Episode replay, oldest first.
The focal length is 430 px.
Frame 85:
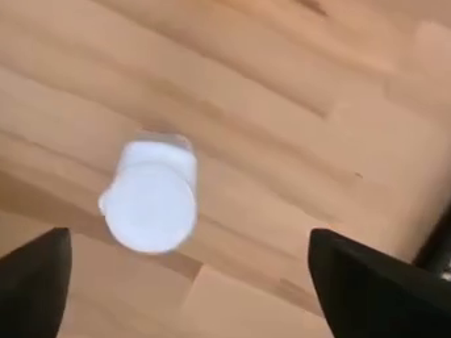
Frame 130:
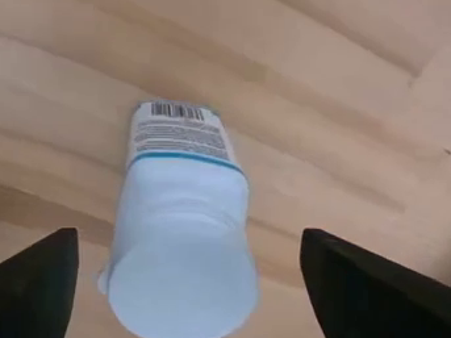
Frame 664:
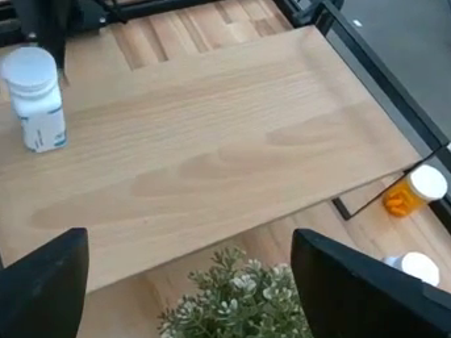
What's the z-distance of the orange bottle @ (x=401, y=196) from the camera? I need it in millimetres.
575 mm.
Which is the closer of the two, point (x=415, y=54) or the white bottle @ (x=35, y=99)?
The white bottle @ (x=35, y=99).
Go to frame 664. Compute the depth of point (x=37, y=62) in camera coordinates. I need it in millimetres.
304 mm.
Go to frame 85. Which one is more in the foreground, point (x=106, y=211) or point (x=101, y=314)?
Point (x=106, y=211).
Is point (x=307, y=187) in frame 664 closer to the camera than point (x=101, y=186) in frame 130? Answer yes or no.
No.
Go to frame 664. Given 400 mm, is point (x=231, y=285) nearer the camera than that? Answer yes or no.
Yes.
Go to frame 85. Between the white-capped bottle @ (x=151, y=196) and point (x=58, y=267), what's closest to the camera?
Point (x=58, y=267).
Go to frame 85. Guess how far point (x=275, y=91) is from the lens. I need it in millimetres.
255 mm.
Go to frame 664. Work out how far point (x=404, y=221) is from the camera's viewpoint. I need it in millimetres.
599 mm.
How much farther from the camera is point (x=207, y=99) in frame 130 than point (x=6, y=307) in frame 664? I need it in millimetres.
113 mm.
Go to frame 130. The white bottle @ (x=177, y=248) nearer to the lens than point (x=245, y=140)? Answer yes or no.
Yes.
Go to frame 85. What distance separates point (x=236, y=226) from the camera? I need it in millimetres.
268 mm.
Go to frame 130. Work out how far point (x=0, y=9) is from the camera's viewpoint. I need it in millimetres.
144 mm.
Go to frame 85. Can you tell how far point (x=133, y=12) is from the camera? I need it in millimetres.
235 mm.
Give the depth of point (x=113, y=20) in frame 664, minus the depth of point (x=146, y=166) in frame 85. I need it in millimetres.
478 mm.
